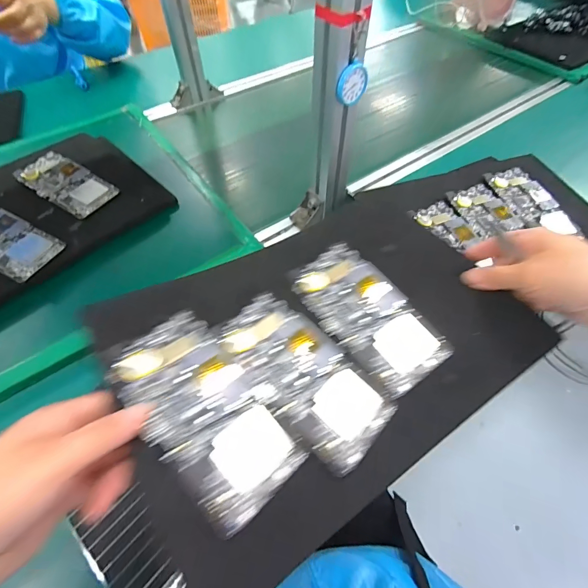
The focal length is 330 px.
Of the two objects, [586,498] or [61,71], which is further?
[61,71]

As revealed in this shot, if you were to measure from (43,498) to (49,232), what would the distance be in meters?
0.38

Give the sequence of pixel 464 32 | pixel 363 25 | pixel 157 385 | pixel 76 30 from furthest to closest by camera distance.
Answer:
pixel 464 32 → pixel 76 30 → pixel 363 25 → pixel 157 385

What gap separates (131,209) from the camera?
1.587ft

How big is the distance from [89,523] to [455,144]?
77.6 cm

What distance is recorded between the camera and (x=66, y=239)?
44.3 cm

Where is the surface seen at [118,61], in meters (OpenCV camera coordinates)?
(-0.416, -0.553, 0.787)

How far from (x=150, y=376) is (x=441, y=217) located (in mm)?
417

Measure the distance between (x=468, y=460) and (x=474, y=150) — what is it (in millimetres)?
783

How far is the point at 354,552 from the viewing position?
339 mm

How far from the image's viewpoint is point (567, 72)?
2.349 ft

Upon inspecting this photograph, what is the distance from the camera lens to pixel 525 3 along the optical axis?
2.929 ft

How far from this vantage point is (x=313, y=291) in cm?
32.7

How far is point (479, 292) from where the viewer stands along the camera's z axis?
12.04 inches

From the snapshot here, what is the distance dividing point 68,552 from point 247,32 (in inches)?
66.23

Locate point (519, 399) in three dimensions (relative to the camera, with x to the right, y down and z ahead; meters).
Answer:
(0.571, 0.266, 0.819)

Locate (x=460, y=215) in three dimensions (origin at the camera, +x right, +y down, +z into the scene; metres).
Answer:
(0.238, -0.111, 0.465)

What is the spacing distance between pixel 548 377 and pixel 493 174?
0.55 meters

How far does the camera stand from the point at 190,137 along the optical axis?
69.8 centimetres

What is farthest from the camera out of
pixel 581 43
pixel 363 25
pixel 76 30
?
pixel 581 43

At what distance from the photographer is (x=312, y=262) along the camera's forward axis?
0.34m

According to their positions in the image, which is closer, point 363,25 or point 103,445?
point 103,445
